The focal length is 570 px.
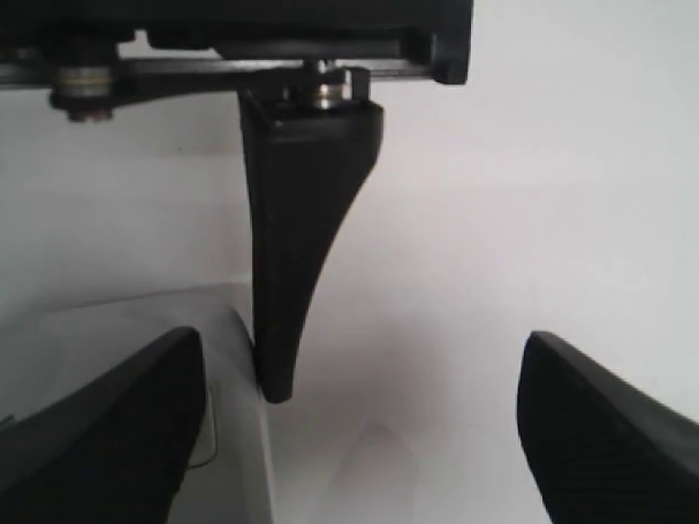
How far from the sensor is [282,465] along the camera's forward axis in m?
0.149

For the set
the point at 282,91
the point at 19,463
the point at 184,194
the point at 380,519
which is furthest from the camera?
the point at 184,194

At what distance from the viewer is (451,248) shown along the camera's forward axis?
179 mm

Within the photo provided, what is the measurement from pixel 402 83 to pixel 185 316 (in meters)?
0.115

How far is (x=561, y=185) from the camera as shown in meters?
0.191

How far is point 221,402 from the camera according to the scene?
13.0 cm

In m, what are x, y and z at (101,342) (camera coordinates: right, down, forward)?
(-0.057, 0.018, 0.132)

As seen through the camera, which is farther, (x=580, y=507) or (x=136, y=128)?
(x=136, y=128)

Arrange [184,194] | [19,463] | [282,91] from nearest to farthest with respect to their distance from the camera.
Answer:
[19,463] < [282,91] < [184,194]

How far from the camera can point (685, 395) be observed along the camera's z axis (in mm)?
166

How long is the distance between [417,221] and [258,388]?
0.247 ft

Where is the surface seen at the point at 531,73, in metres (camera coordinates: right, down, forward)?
(0.068, -0.071, 0.211)

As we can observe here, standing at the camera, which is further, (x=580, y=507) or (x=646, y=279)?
(x=646, y=279)

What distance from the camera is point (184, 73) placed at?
0.085m

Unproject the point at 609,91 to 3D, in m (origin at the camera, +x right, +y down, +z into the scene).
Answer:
(0.097, -0.064, 0.211)

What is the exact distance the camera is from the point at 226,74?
87 millimetres

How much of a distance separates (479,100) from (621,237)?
6.8 cm

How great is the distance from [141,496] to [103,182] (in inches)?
4.35

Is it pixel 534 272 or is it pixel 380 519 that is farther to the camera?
pixel 534 272

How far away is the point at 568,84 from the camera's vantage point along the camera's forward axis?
0.210 m

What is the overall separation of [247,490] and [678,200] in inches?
6.54

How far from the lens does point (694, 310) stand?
17.8 centimetres

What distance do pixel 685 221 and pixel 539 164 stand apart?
0.169 feet
